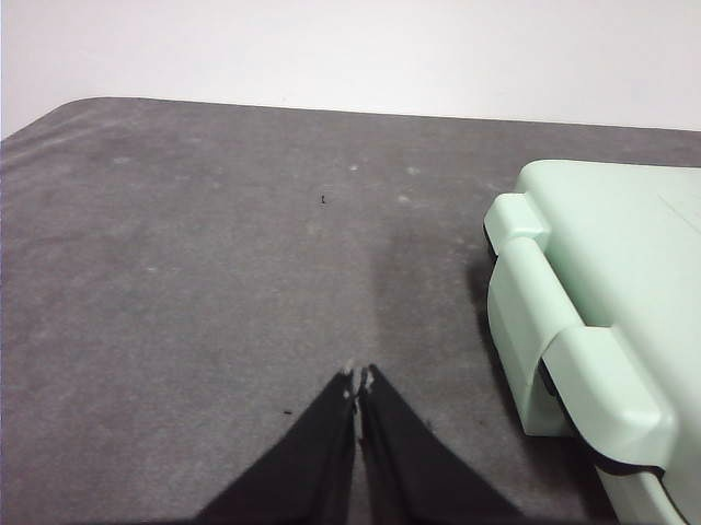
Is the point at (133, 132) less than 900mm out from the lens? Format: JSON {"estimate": true}
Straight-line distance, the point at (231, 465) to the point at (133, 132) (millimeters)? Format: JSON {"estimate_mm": 461}
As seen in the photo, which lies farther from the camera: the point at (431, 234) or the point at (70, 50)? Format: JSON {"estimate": "point at (70, 50)"}
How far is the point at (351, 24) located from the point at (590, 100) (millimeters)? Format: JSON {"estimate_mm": 338}
